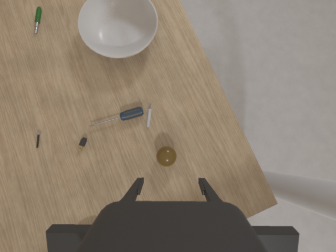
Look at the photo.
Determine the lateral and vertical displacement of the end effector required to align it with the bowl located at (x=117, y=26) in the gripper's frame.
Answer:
Needs 0.13 meters to the left and 0.25 meters up to point at the bowl.
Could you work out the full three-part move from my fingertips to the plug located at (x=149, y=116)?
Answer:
Looks like 0.05 meters to the left, 0.04 meters up and 0.25 meters forward.
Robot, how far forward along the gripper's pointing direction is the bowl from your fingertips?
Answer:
0.32 meters along the approach axis.
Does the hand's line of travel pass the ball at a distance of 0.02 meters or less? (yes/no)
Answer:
No.
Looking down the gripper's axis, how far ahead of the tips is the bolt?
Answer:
0.23 meters or so.
